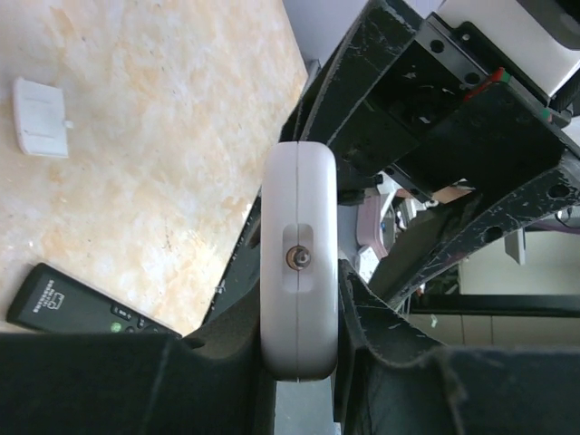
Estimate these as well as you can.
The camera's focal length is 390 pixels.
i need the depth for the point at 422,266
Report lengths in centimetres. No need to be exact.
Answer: ~19 cm
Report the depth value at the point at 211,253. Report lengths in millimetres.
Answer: ~438 mm
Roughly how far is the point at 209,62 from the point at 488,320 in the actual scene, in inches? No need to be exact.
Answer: ~191 in
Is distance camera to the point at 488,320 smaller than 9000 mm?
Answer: yes
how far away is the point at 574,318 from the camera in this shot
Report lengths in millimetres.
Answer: ~4007 mm
